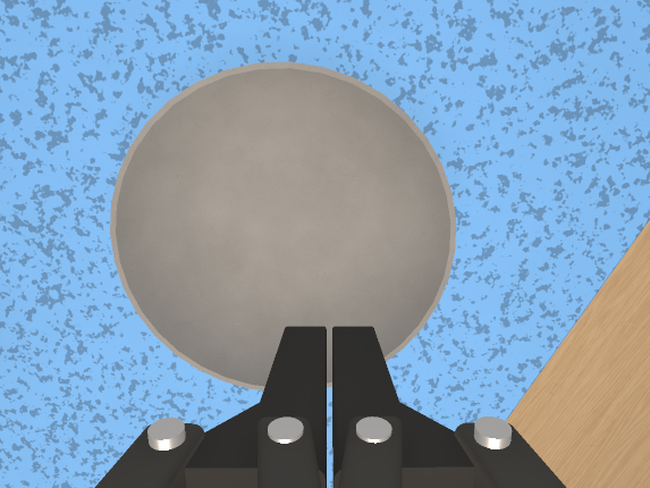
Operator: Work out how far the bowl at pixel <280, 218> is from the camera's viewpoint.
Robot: 13.2 inches
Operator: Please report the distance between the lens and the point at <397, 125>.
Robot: 11.4 inches
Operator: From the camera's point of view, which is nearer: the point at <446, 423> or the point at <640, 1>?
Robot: the point at <640, 1>
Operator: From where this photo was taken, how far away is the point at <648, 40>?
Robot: 12.1 inches
